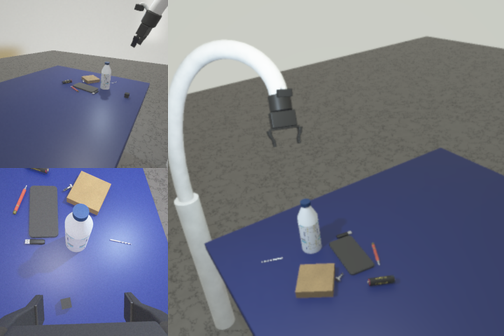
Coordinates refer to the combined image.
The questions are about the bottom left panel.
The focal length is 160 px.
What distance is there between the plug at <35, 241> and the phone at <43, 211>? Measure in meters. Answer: 0.091 meters
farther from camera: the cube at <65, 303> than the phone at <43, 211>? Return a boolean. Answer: false
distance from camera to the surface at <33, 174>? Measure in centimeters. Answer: 50.4 centimeters
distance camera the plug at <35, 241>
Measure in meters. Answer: 0.437 meters
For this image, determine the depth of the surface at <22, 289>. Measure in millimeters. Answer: 411 millimeters
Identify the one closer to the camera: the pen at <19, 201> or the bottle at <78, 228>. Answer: the bottle
